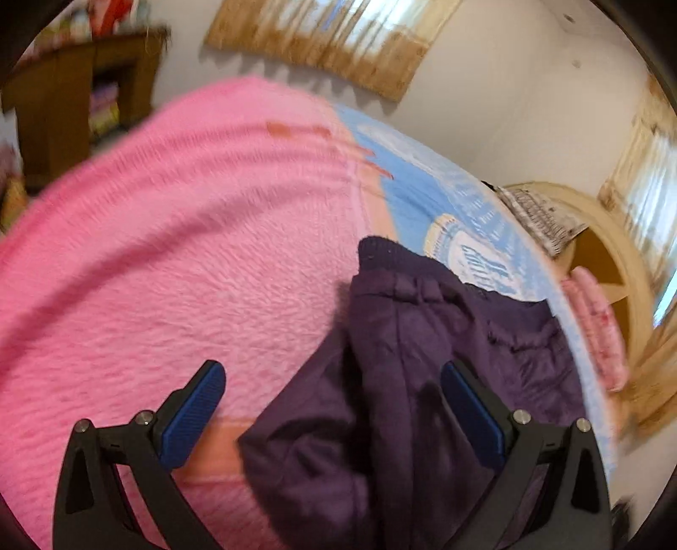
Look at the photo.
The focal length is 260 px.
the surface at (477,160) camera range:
181 cm
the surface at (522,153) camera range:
138 cm
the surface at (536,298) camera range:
50 cm
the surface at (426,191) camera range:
54 cm
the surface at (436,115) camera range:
151 cm
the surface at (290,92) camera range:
65 cm
